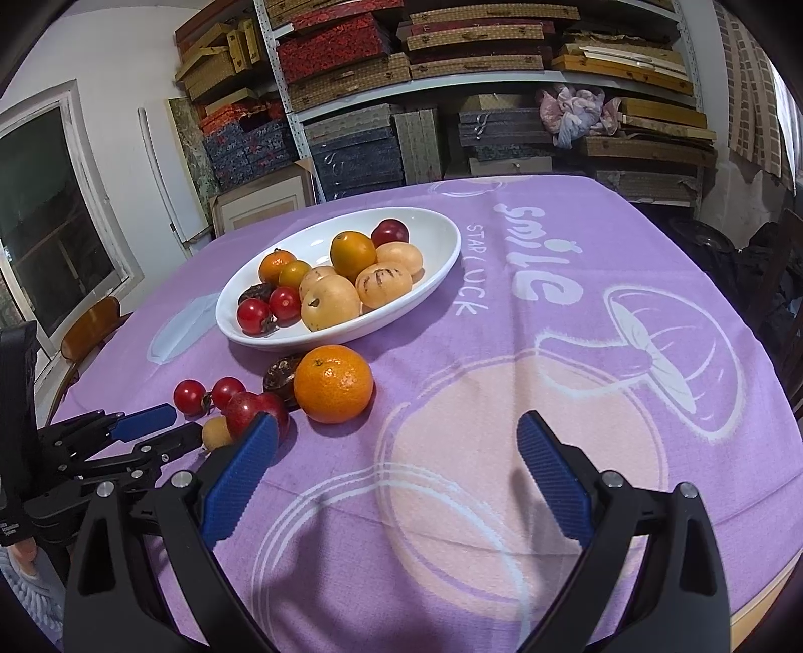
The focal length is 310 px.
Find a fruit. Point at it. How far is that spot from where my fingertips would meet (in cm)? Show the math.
Where the fingertips would meet: at (399, 415), depth ≈ 12.9 cm
Fruit: at (332, 384), depth ≈ 16.3 cm
Forward = object depth - fingertip depth = 16.3 - 12.9 = 3.4 cm
Right of the fingertips ≈ -3.6 cm
Down from the fingertips ≈ -0.7 cm
Distance = √(forward² + right² + down²) = √(3.4² + (-3.6)² + (-0.7)²) = 5.0 cm
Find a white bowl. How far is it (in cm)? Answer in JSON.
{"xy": [433, 232], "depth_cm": 31.2}
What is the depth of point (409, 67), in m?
0.871
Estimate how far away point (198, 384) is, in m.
0.213
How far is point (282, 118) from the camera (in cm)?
113.5
